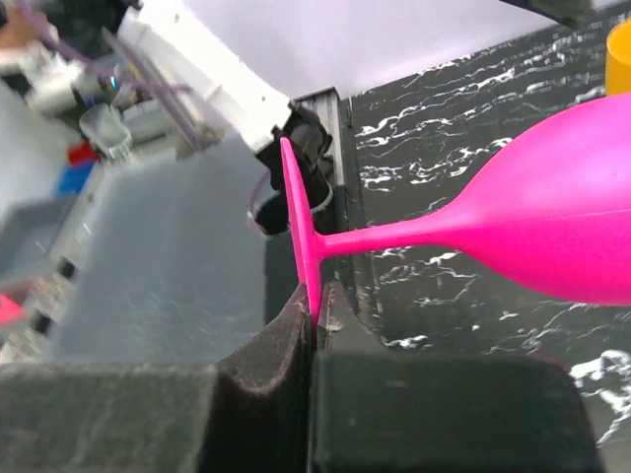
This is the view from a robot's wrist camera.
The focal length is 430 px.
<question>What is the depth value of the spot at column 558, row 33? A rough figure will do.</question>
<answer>679 mm</answer>
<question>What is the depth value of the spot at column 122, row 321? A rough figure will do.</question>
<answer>645 mm</answer>
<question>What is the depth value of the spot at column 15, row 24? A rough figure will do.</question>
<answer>1195 mm</answer>
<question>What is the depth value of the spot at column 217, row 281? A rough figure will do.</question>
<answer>617 mm</answer>
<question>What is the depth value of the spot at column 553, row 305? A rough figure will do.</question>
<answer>408 mm</answer>
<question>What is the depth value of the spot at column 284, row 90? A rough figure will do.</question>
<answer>822 mm</answer>
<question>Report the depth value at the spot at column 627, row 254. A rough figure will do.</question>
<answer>124 mm</answer>
